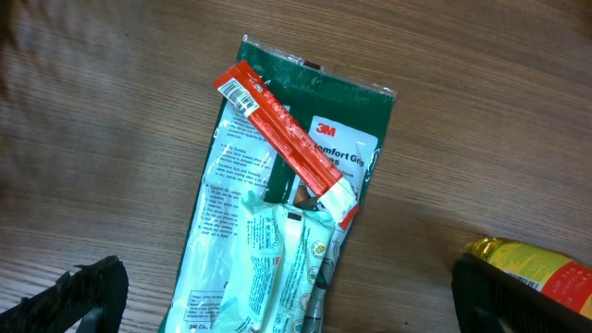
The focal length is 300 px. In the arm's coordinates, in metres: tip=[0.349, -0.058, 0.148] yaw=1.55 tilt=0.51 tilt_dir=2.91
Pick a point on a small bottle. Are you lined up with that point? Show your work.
Small bottle: at (549, 272)
Where the gripper would land: (275, 220)
Offset right in the picture ~ 0.195 m
Offset up in the picture ~ -0.035 m
Picture right, in the arm's axes = (cos(yaw), sin(yaw)) = (cos(1.55), sin(1.55)) = (0.021, 1.000)
Picture up, in the arm's axes = (-sin(yaw), cos(yaw)) = (-1.000, 0.021)
Move = offset right * picture right + offset up * picture up = 0.195 * (0.021, 1.000) + (-0.035) * (-1.000, 0.021) = (0.039, 0.194) m
New position = tip + move = (0.349, -0.058) + (0.039, 0.194) = (0.388, 0.136) m
Length of the move = sqrt(0.039**2 + 0.194**2) = 0.198 m
Lined up (within 0.02 m)? 0.198 >= 0.02, so no
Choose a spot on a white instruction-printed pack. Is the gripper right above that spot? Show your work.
White instruction-printed pack: at (252, 248)
Where the gripper would land: (275, 220)
Offset right in the picture ~ -0.017 m
Offset up in the picture ~ -0.019 m
Picture right, in the arm's axes = (cos(yaw), sin(yaw)) = (cos(1.55), sin(1.55)) = (0.021, 1.000)
Picture up, in the arm's axes = (-sin(yaw), cos(yaw)) = (-1.000, 0.021)
Move = offset right * picture right + offset up * picture up = -0.017 * (0.021, 1.000) + (-0.019) * (-1.000, 0.021) = (0.019, -0.017) m
New position = tip + move = (0.349, -0.058) + (0.019, -0.017) = (0.368, -0.075) m
Length of the move = sqrt(0.019**2 + (-0.017)**2) = 0.025 m
Lined up (within 0.02 m)? 0.025 >= 0.02, so no
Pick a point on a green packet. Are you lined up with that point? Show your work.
Green packet: at (339, 107)
Where the gripper would land: (275, 220)
Offset right in the picture ~ 0.054 m
Offset up in the picture ~ 0.091 m
Picture right, in the arm's axes = (cos(yaw), sin(yaw)) = (cos(1.55), sin(1.55)) = (0.021, 1.000)
Picture up, in the arm's axes = (-sin(yaw), cos(yaw)) = (-1.000, 0.021)
Move = offset right * picture right + offset up * picture up = 0.054 * (0.021, 1.000) + 0.091 * (-1.000, 0.021) = (-0.090, 0.056) m
New position = tip + move = (0.349, -0.058) + (-0.090, 0.056) = (0.259, -0.002) m
Length of the move = sqrt((-0.090)**2 + 0.056**2) = 0.106 m
Lined up (within 0.02 m)? 0.106 >= 0.02, so no
